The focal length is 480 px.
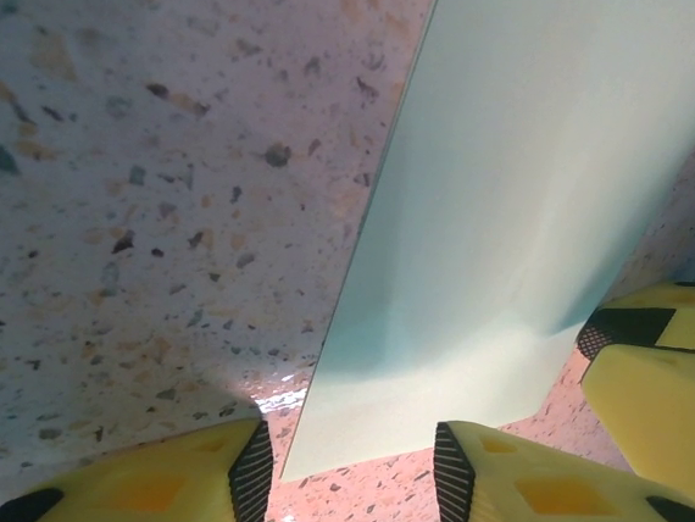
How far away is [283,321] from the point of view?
0.262 ft

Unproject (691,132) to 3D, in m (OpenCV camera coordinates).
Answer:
(0.086, -0.032, 0.118)

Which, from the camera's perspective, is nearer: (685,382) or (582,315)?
(685,382)

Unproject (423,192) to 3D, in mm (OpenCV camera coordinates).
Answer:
(13, -12, 82)

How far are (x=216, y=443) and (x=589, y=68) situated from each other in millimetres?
93

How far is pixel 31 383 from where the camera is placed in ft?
0.205

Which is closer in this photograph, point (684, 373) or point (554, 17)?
point (554, 17)

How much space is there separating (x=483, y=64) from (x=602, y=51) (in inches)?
1.17

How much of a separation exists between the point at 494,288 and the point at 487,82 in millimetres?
48

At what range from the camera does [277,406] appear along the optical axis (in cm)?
9.0

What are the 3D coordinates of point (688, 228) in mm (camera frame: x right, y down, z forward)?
(106, -10, 147)

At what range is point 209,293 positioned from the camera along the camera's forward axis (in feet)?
0.229

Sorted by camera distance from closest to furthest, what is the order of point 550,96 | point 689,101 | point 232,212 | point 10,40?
point 10,40 < point 232,212 < point 550,96 < point 689,101

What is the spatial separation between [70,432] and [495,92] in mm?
85

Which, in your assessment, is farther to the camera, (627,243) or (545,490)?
(627,243)

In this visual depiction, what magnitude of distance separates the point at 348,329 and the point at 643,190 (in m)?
0.087

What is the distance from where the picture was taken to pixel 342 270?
0.266 feet

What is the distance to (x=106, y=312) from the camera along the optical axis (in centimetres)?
6.3

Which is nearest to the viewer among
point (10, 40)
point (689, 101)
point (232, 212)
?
point (10, 40)

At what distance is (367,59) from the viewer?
64 millimetres

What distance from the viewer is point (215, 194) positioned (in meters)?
0.063

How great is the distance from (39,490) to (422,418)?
0.279 ft

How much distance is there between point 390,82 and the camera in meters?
0.068
